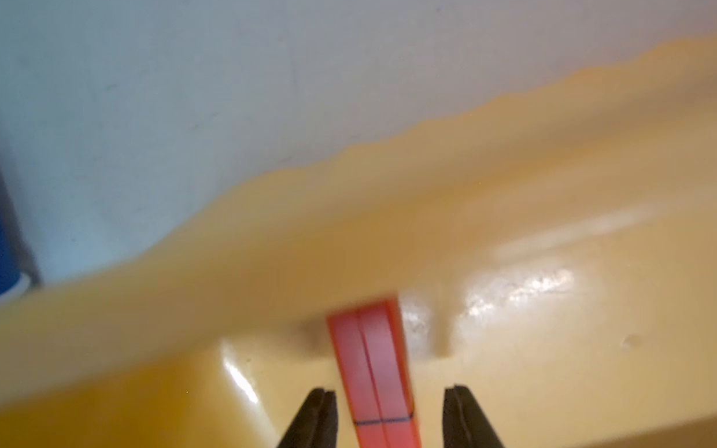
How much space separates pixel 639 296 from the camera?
93mm

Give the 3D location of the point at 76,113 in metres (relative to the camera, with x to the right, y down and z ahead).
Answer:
(-0.061, -0.023, 0.090)

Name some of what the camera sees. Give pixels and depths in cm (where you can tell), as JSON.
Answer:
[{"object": "shallow yellow-orange plastic storage box", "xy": [443, 155]}, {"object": "flat coral-red USB flash drive", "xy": [379, 384], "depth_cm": 10.3}]

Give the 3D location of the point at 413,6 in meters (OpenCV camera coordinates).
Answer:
(0.011, -0.041, 0.073)

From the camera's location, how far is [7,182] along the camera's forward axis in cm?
9.9

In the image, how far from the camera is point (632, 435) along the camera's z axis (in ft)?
0.38

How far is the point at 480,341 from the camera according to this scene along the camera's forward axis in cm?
10.5

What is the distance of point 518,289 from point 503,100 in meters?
0.04

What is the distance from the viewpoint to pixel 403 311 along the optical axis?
0.10m

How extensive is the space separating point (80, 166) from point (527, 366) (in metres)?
0.12

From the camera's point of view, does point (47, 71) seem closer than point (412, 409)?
Yes

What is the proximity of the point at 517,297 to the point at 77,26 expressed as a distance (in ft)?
0.37

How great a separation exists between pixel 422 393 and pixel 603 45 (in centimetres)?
9.5

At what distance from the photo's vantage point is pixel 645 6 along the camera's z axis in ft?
0.22

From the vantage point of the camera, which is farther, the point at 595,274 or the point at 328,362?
the point at 328,362

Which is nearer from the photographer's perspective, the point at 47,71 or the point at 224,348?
the point at 47,71

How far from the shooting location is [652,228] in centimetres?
8.5

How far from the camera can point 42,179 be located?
0.10m
